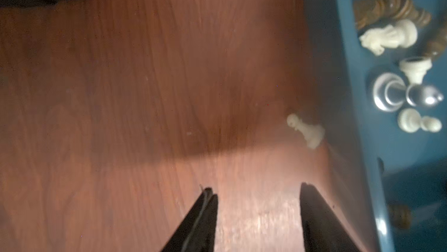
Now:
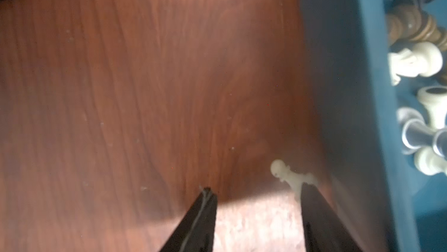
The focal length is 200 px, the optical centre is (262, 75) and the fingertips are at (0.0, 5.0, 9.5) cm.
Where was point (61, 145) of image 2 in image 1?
[130, 99]
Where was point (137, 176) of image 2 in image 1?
[184, 124]
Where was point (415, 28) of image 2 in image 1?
[396, 7]
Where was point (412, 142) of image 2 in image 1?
[393, 99]
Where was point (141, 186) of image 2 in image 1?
[187, 131]
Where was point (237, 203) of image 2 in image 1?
[260, 147]
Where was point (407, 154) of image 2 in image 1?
[390, 112]
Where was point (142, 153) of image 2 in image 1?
[188, 106]
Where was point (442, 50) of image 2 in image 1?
[418, 26]
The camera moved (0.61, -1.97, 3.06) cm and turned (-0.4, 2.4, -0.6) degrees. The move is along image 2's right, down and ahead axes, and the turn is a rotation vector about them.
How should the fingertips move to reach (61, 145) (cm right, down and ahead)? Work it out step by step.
In image 1: (130, 99)
Lens distortion: small
Without the rotation = (130, 99) rotated by (0.4, -2.4, 0.6) degrees = (117, 97)
Shift in x = 117 - 61 = 56 px
Pixels from centre = 117 - 262 = -145 px
Depth = (focal length * move right - pixels from centre * move ahead) / shift = (200 * 0.61 - (-145) * 3.06) / 56 = (122 - (-443.7)) / 56 = 565.7 / 56 = 10.1 cm
Right of the camera ~ -10.2 cm
Down from the camera ~ 3.3 cm
Offset = (right, down, depth) - fingertips = (-10.2, 3.3, 10.1) - (0.0, 5.0, 9.5) = (-10.2, -1.7, 0.6) cm
Between the fingers? no
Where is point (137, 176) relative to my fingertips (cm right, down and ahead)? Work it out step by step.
In image 1: (184, 124)
Lens distortion: small
Without the rotation = (184, 124) rotated by (0.4, -2.4, 0.6) degrees = (174, 122)
Shift in y = 122 - 176 = -54 px
Pixels from centre = 122 - 75 = 47 px
Depth = (focal length * move down - pixels from centre * move ahead) / shift = (200 * (-1.97) - 47 * 3.06) / (-54) = (-394 - 143.82) / (-54) = -537.82 / (-54) = 10.0 cm
Right of the camera ~ -6.2 cm
Down from the camera ~ 4.7 cm
Offset = (right, down, depth) - fingertips = (-6.2, 4.7, 10.0) - (0.0, 5.0, 9.5) = (-6.2, -0.3, 0.5) cm
Between the fingers? no
